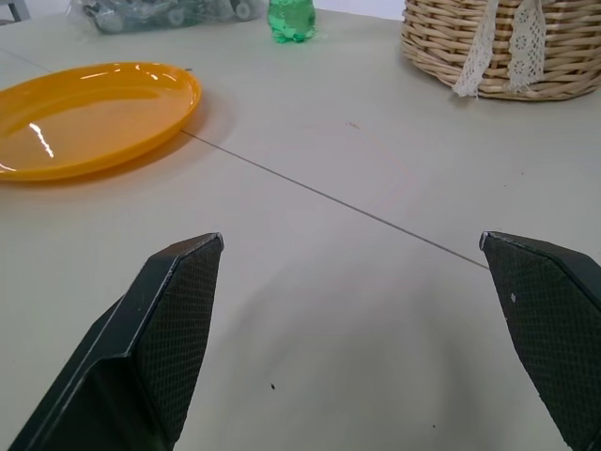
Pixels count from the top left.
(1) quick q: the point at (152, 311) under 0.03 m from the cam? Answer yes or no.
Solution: no
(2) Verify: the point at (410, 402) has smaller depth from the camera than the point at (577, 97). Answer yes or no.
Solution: yes
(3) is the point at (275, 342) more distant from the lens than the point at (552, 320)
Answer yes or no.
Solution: yes
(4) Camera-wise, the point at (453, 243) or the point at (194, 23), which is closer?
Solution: the point at (453, 243)
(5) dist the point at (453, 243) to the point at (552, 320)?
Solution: about 0.130 m
